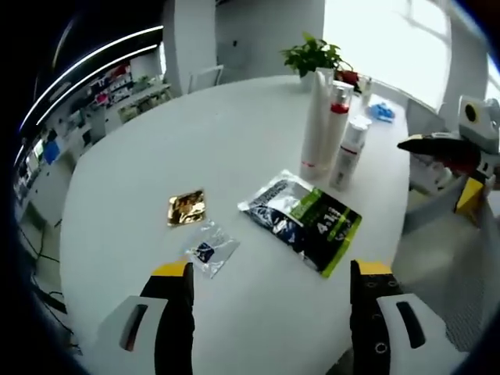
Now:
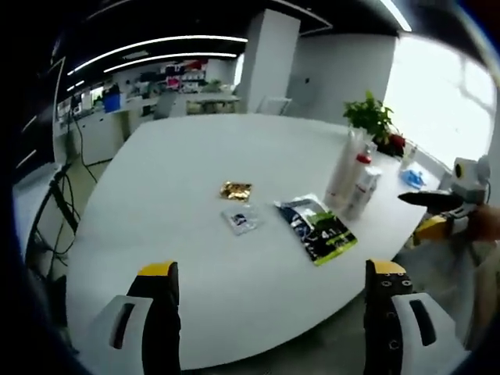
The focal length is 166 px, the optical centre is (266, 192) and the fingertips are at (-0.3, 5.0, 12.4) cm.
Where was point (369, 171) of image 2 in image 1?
[357, 125]
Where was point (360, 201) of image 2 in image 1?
[351, 165]
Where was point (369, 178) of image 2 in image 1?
[359, 134]
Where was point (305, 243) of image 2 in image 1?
[301, 251]
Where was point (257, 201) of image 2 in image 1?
[217, 213]
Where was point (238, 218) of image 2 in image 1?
[202, 251]
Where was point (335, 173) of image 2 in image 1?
[309, 137]
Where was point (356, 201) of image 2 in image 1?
[346, 166]
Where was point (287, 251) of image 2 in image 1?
[280, 274]
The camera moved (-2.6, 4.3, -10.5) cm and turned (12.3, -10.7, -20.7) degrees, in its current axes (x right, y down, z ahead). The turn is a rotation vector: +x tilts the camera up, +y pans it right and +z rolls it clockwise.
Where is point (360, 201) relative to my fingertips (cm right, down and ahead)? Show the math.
In image 1: (351, 165)
Lens distortion: large, but it mostly cancels out here
Corrected for the turn = (351, 165) rotated by (-12.3, 10.7, 20.7) degrees = (393, 241)
Shift in y = 241 - 201 = 40 px
Pixels from centre = 241 - 192 = 49 px
Depth = (focal length · move down - pixels from centre · move ahead) / shift = (166 · 4.3 - 49 · (-10.5)) / 40 = (713.8 - (-514.5)) / 40 = 1228.3 / 40 = 30.7 cm
Right of the camera ≈ 19.7 cm
Down from the camera ≈ 2.0 cm
Offset = (right, down, depth) - fingertips = (19.7, 2.0, 30.7) - (-0.3, 5.0, 12.4) = (20.0, -3.0, 18.3) cm
Is that point where the fingertips would close? no
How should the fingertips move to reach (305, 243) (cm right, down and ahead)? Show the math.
In image 1: (301, 251)
Lens distortion: small
Corrected for the turn = (301, 251) rotated by (-12.3, 10.7, 20.7) degrees = (306, 316)
Shift in y = 316 - 243 = 73 px
Pixels from centre = 316 - 192 = 124 px
Depth = (focal length · move down - pixels from centre · move ahead) / shift = (166 · 4.3 - 124 · (-10.5)) / 73 = (713.8 - (-1302)) / 73 = 2015.8 / 73 = 27.6 cm
Right of the camera ≈ 6.9 cm
Down from the camera ≈ 8.9 cm
Offset = (right, down, depth) - fingertips = (6.9, 8.9, 27.6) - (-0.3, 5.0, 12.4) = (7.2, 3.9, 15.2) cm
Is that point where the fingertips would close? no
